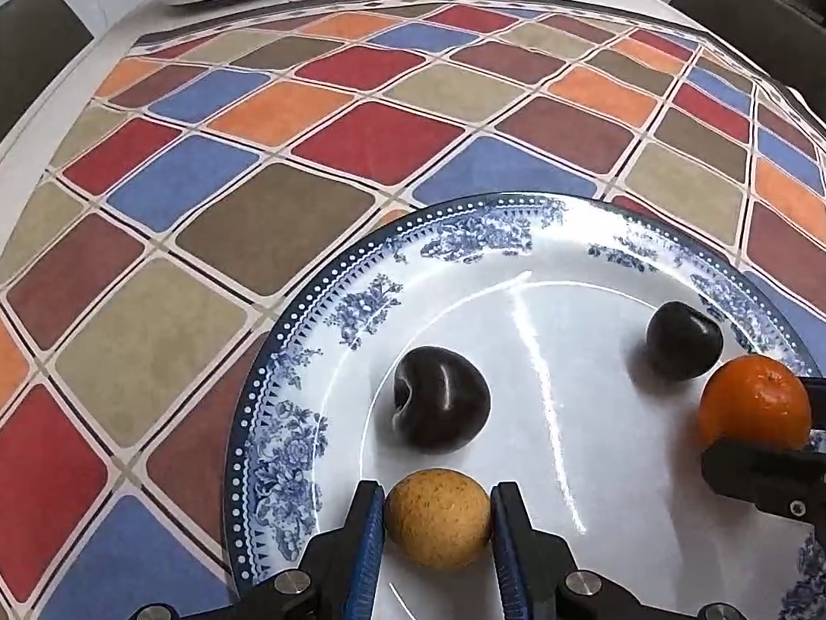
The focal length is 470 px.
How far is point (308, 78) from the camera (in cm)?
25.4
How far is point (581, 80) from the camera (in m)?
0.275
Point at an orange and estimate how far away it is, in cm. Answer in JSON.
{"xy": [752, 401], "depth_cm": 11.7}
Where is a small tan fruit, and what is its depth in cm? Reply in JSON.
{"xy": [437, 529], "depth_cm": 10.3}
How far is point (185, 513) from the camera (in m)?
0.125
